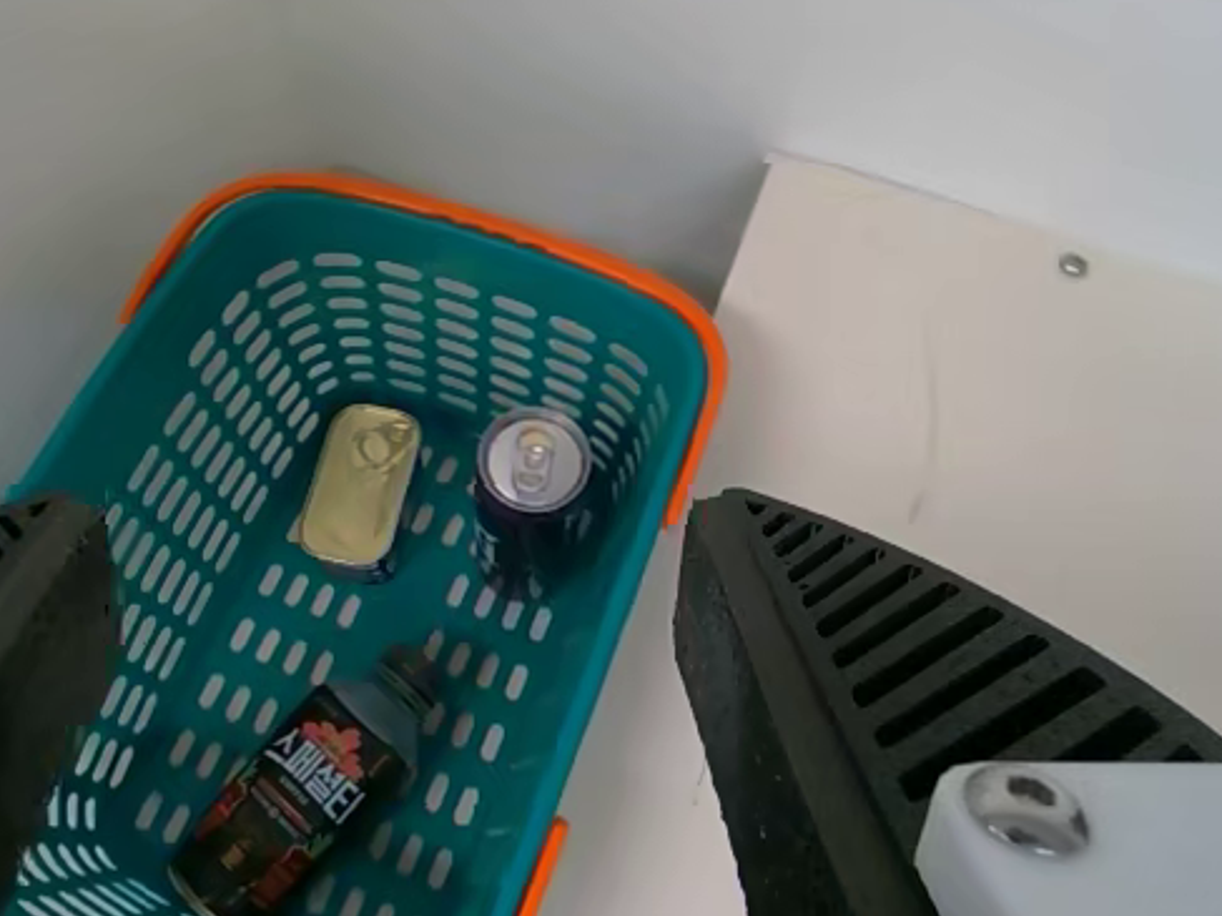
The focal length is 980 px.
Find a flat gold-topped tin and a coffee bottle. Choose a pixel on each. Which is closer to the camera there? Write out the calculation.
Flat gold-topped tin: at (360, 490), depth ≈ 57.5 cm
Coffee bottle: at (309, 799), depth ≈ 48.3 cm
Comparison: 48.3 < 57.5
Answer: coffee bottle
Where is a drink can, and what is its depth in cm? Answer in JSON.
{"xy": [533, 460], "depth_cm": 47.0}
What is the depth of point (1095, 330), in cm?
50.8
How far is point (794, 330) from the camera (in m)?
0.51
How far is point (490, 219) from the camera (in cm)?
50.0
